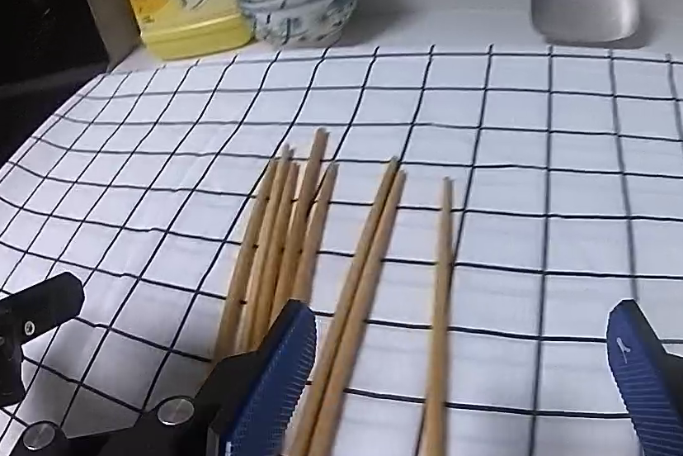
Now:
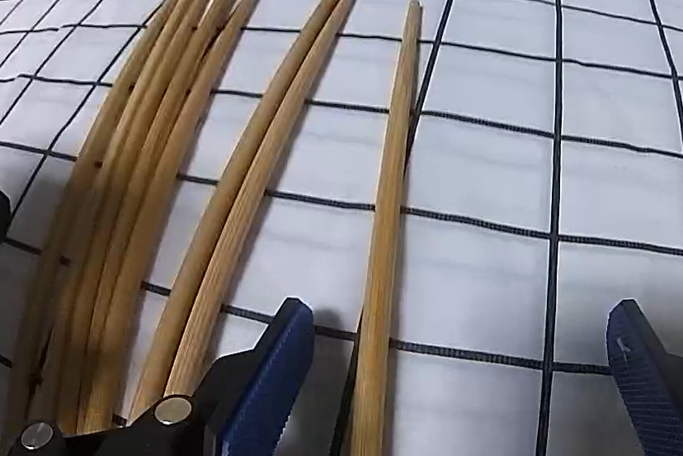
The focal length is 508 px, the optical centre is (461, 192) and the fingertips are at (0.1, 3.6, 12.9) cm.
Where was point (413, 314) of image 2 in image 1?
[458, 385]
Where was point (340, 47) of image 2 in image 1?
[399, 217]
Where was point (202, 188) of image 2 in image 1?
[322, 319]
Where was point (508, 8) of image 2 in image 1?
[512, 176]
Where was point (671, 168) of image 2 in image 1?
[622, 285]
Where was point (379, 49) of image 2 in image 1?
[425, 217]
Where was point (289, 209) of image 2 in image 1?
[378, 330]
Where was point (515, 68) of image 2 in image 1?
[517, 225]
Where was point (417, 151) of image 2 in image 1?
[455, 290]
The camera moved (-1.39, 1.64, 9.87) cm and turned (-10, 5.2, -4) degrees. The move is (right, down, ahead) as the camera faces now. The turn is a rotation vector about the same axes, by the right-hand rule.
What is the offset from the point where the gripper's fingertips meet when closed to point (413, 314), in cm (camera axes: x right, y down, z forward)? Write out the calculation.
Same point in image 1: (458, 385)
Lens distortion: too large to triangulate
Depth by eye ≈ 12.7 cm
Right of the camera = (x − centre x) × depth / focal length = (413 − 461) × 12.7 / 508 = -1.2 cm
Down from the camera = (y − centre y) × depth / focal length = (314 − 192) × 12.7 / 508 = 3.0 cm
From the fingertips = (right, down, depth) − fingertips = (-1.2, 3.0, 12.7) − (0.1, 3.6, 12.9) = (-1.3, -0.6, -0.2) cm
Between the fingers? yes
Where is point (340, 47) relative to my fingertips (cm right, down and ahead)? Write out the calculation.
Same point in image 1: (399, 217)
Lens distortion: too large to triangulate
Depth by eye ≈ 18.7 cm
Right of the camera ≈ -4.7 cm
Down from the camera ≈ -5.6 cm
From the fingertips = (right, down, depth) − fingertips = (-4.7, -5.6, 18.7) − (0.1, 3.6, 12.9) = (-4.8, -9.2, 5.8) cm
Between the fingers? no
